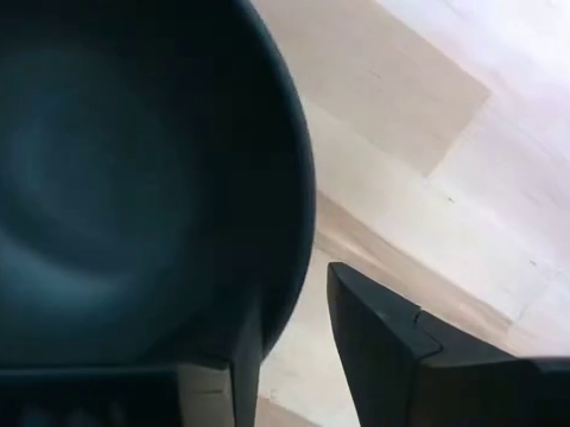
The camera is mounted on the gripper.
Q1. What's the depth of pixel <544, 136> in this frame?
A1. Approximately 17.1 cm.

Q2. What's the depth of pixel <39, 266> in this frame?
A2. Approximately 15.5 cm.

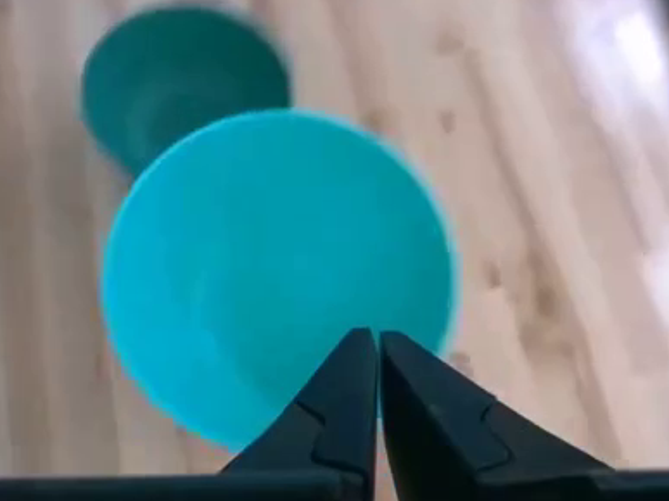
Q3. What's the depth of pixel <375, 208> in this frame?
A3. Approximately 27.3 cm.

Q4. What's the depth of pixel <431, 68> in this frame?
A4. Approximately 51.5 cm.

